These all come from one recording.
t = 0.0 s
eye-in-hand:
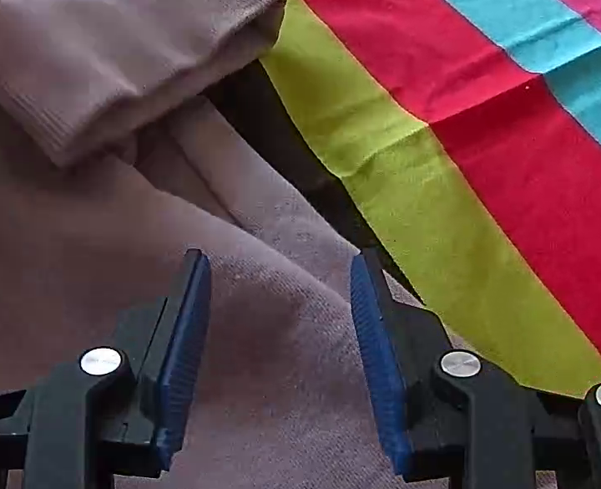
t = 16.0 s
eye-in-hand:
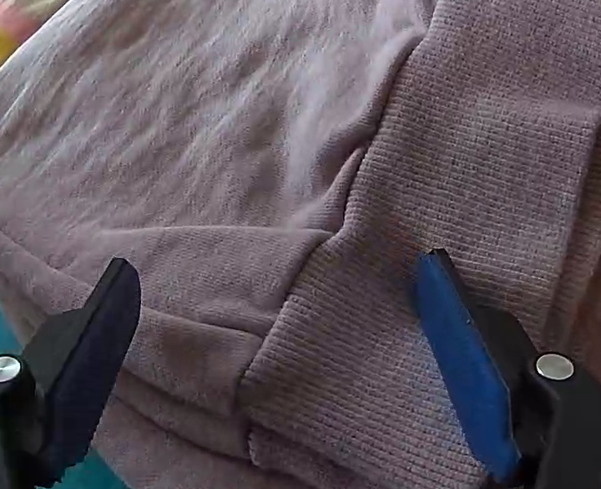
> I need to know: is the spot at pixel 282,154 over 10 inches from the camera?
No.
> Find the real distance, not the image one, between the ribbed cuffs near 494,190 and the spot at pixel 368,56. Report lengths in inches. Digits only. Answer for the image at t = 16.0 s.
2.6
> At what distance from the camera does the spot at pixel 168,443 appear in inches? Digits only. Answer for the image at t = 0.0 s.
2.8
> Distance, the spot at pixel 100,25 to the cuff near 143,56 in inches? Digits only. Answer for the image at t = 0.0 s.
0.9
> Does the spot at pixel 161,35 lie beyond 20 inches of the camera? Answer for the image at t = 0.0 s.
No.
